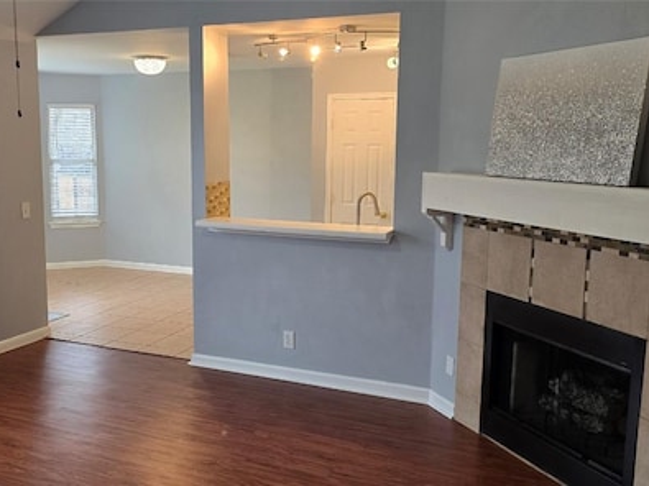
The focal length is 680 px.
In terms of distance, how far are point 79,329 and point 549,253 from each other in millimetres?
3832

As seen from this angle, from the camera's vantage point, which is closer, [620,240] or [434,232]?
[620,240]

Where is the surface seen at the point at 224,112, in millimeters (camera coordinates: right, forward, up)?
(-675, 4507, 876)

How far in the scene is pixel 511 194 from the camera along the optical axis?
3.03 meters

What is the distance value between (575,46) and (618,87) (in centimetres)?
34

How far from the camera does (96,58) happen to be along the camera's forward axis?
19.5ft

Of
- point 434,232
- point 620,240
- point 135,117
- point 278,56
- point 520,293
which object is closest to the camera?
point 620,240

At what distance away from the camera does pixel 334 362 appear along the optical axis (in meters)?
4.25

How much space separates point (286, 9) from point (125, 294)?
3.71 m

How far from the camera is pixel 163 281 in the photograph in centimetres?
731

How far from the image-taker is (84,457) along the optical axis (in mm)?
3204

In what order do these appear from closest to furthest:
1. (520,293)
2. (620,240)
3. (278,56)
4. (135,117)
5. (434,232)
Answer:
1. (620,240)
2. (520,293)
3. (434,232)
4. (278,56)
5. (135,117)

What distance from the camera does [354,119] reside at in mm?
6557

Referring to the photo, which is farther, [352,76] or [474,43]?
[352,76]

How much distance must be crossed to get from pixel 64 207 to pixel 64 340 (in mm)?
3212

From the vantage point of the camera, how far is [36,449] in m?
3.26

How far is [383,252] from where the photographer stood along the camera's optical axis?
13.2 ft

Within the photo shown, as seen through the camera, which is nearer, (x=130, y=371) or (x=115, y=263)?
(x=130, y=371)

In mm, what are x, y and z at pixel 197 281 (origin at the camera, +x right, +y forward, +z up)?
(-855, 4515, -261)

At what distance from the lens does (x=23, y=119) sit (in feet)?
15.5

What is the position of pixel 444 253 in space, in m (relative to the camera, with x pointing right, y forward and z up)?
(0.66, 3.83, -0.06)

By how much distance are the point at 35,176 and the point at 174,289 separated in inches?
92.8

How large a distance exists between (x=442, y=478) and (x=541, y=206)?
131cm
